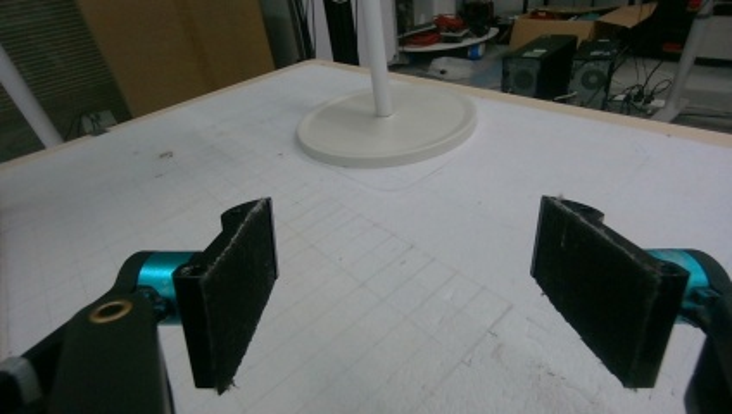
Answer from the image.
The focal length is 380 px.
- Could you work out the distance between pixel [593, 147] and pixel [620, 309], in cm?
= 32.3
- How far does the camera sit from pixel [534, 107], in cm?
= 42.7
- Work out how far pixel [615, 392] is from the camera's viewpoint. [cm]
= 16.8
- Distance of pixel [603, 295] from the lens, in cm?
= 7.6
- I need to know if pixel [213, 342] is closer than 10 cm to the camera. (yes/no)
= yes
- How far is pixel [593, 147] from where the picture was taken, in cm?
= 34.1
